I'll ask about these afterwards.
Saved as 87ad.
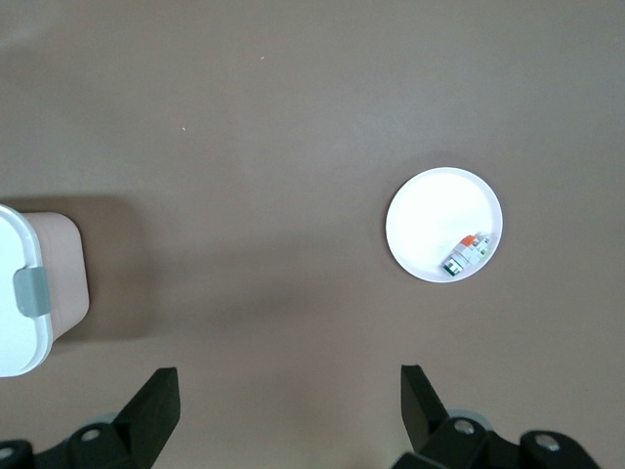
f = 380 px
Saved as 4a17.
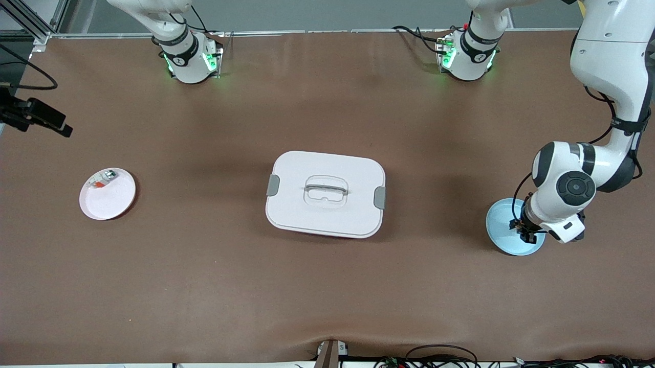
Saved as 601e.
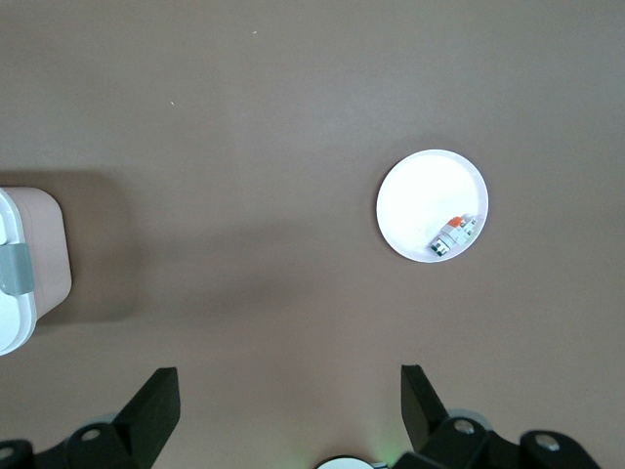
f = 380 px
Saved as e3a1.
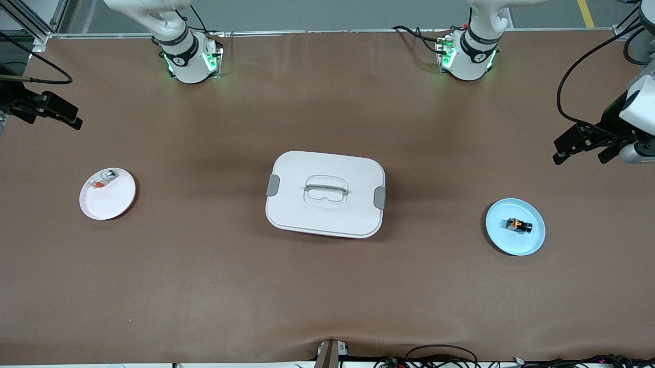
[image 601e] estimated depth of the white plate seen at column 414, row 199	0.623m
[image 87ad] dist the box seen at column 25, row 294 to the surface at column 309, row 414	0.478m
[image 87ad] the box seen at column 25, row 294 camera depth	0.487m
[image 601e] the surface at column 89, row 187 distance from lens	0.607m
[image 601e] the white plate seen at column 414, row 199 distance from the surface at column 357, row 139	0.136m
